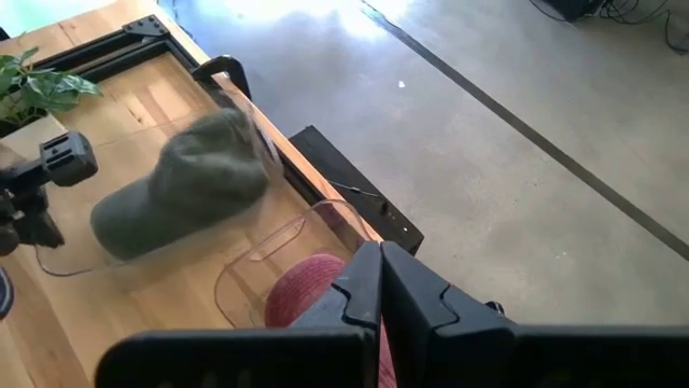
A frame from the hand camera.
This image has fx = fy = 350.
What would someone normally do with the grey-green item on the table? Wear it on their head.
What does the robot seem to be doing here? It seems to be handling caps and clear plastic containers on a table, perhaps sorting or packing them.
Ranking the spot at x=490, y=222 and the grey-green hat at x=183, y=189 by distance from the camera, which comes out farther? the spot at x=490, y=222
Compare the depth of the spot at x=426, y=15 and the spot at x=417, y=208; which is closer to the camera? the spot at x=417, y=208
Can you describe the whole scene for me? A wooden table holds a grey-green cap and a reddish item, along with clear plastic containers and black metal framing. Dark gripper parts show at the bottom, another black device is at the left, and a leafy plant sits in the upper left. Beyond the table is a shiny grey floor with a dark line across it and a few black objects and cables.
